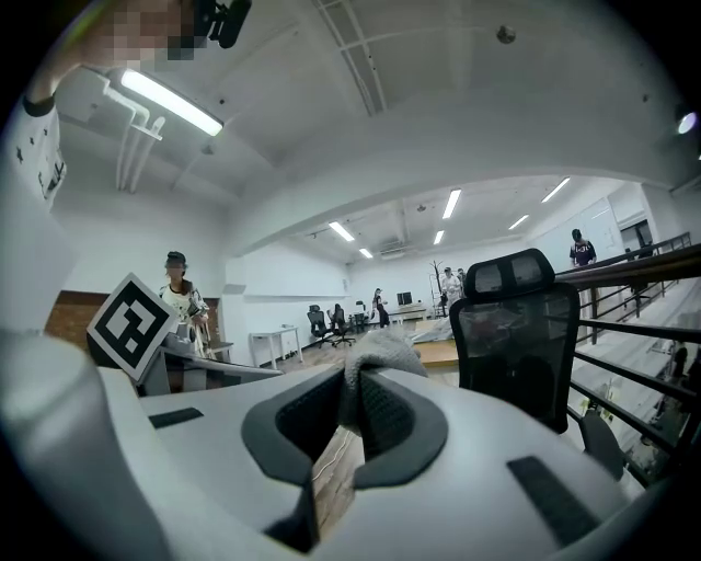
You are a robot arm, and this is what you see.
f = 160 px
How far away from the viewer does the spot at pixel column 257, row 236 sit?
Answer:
Roughly 2.16 m from the viewpoint.
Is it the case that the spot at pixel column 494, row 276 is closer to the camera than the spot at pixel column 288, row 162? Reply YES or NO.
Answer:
YES
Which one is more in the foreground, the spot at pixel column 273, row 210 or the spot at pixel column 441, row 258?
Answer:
It's the spot at pixel column 273, row 210.
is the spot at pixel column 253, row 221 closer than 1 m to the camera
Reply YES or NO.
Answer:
NO
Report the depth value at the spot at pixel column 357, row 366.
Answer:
The depth is 0.10 m.
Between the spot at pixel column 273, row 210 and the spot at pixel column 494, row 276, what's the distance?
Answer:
Estimated: 2.47 m.
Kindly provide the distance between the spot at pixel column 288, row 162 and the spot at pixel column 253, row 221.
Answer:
It's about 1.03 m.
